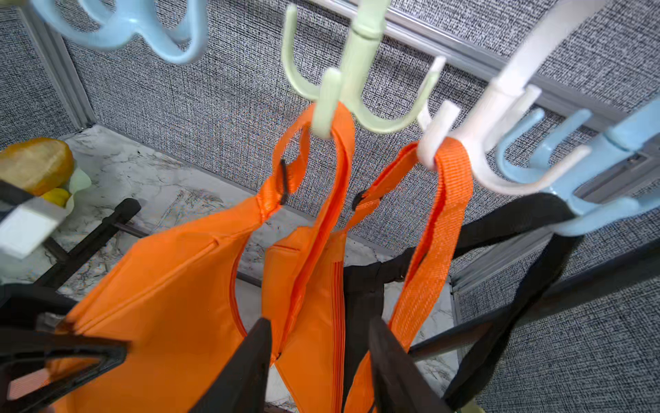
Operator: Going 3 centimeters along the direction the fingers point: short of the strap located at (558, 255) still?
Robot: Yes.
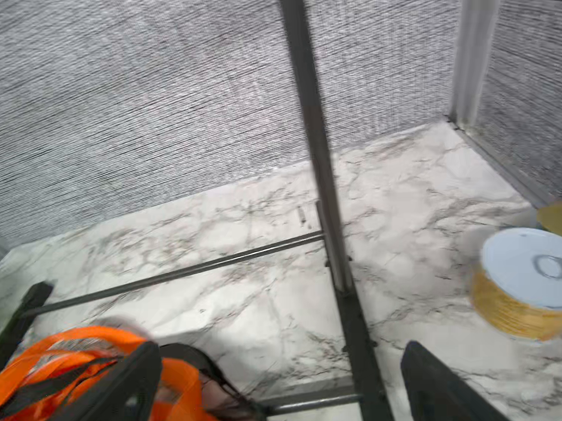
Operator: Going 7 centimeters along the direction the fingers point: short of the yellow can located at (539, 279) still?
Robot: Yes.
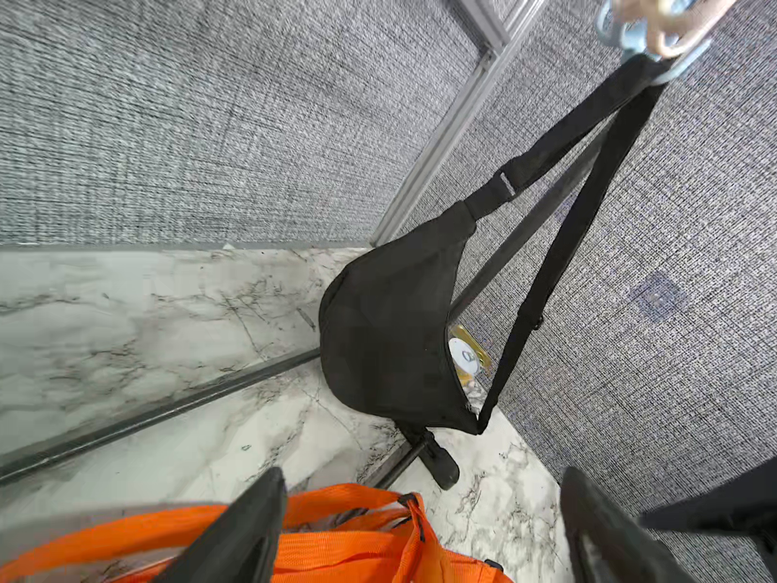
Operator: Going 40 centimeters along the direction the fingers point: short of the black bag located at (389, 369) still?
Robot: No.
